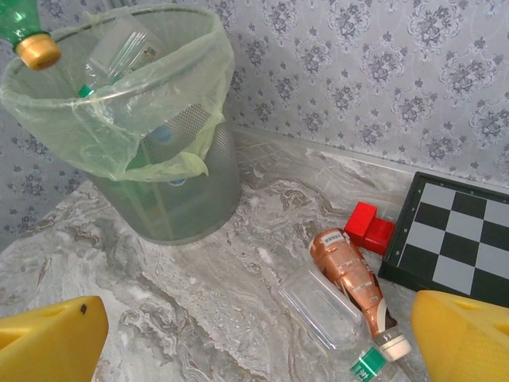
Q: Which way is the green bottle near column 33, row 43, left or right of the gripper jaws? Tell me briefly.
A: I'd say left.
Q: Side of the red block near column 370, row 232 with respect to the end effector: left or right? Tell me briefly.
A: right
Q: How far forward is the orange-brown bottle near column 336, row 256, measured from the fingertips along where the gripper points in centimeters? Tell me briefly.
A: Approx. 24.7 cm.
Q: In order to align with the orange-brown bottle near column 336, row 256, should the arm translate left or right? Tell me briefly.
A: The answer is right.
Q: In the direction the gripper is pointing, how far off is the red block near column 370, row 232 in centimeters? Tell me briefly.
A: Around 31.1 cm to go.
Q: Distance from the jaw tips to the green bottle near column 33, row 43 along the approach axis in centimeters? Tell me briefly.
A: The green bottle near column 33, row 43 is 21.2 cm ahead.
